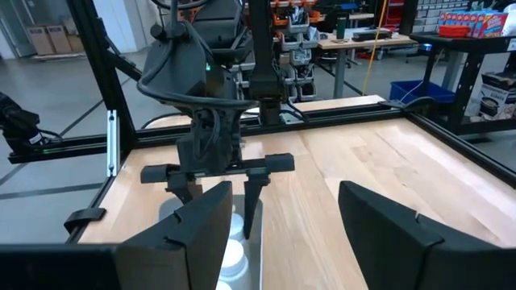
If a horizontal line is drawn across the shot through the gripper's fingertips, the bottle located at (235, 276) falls below it.
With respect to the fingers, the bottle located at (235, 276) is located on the left.
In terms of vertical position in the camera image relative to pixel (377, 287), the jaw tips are further up.
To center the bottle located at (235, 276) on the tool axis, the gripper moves 3.5 cm to the left and 16.9 cm down.
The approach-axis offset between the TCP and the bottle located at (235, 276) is 11.0 cm.
